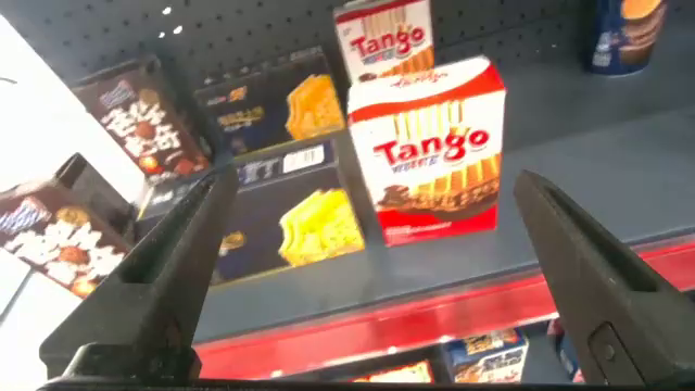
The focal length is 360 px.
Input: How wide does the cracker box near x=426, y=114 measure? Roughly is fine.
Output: About 10 centimeters across.
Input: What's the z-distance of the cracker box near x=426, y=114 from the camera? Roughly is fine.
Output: Approximately 23 centimeters.
